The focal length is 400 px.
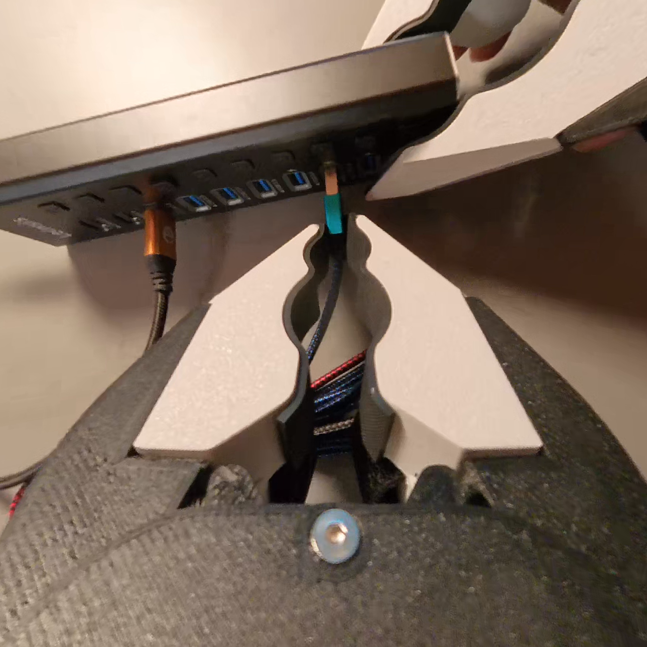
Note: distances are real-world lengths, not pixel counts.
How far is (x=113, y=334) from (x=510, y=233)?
170 mm

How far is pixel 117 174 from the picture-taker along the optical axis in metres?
0.123

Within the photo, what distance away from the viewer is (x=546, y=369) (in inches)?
3.10

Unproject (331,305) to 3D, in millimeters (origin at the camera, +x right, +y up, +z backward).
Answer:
(3, 9, -162)

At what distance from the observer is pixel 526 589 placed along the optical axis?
0.051 meters

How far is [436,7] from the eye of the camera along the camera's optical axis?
10.2cm

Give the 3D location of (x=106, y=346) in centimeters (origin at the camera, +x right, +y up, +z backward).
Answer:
(-9.1, -0.7, -17.5)

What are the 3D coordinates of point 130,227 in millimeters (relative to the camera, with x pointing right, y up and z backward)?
(-82, 43, -169)

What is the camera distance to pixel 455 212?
0.162 m

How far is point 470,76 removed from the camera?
0.531 feet

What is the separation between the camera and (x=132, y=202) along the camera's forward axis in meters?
0.143

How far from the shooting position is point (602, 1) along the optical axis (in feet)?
0.266

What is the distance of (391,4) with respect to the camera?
4.27 inches
